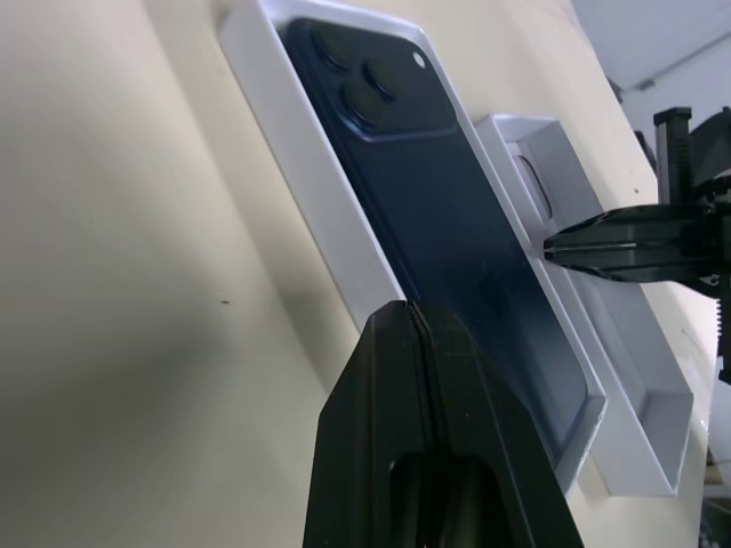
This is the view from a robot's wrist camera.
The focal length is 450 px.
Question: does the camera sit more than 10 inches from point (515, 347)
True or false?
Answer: False

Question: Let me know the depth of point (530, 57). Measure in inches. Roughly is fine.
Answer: 15 inches

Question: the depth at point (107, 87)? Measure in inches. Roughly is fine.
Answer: 5 inches

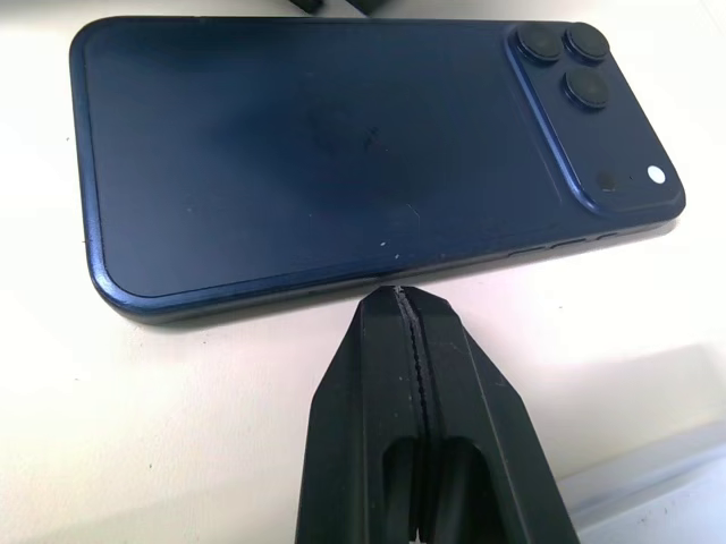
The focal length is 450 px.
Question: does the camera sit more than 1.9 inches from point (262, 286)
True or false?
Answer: True

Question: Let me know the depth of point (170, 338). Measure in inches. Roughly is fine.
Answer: 4 inches

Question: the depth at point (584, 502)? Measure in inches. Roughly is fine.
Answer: 4 inches

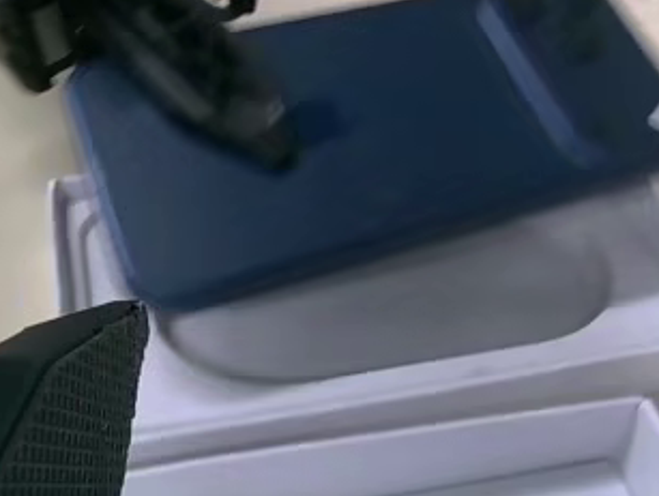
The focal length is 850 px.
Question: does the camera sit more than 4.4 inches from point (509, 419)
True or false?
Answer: True

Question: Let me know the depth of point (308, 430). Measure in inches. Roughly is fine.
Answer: 9 inches

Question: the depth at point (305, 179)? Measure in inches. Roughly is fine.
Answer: 9 inches

